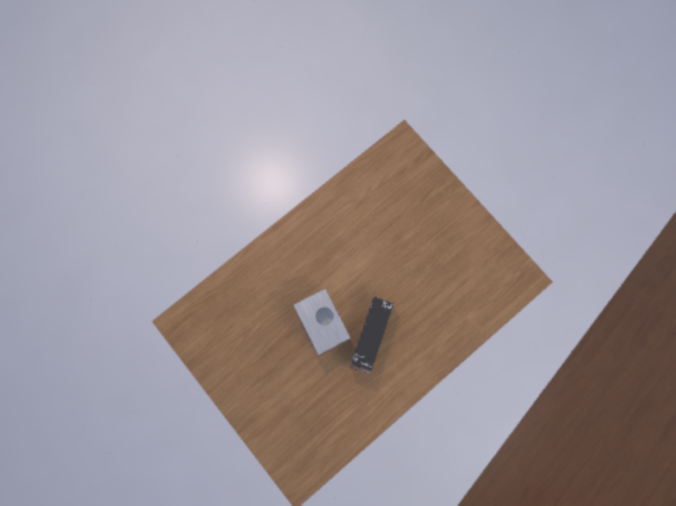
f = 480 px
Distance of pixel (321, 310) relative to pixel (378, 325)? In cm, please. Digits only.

8

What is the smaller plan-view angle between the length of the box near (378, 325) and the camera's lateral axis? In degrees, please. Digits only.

71

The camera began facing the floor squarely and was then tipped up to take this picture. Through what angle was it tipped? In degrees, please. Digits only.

9

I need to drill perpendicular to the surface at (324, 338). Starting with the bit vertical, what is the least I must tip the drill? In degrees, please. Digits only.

0

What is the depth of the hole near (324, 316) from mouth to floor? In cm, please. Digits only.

2

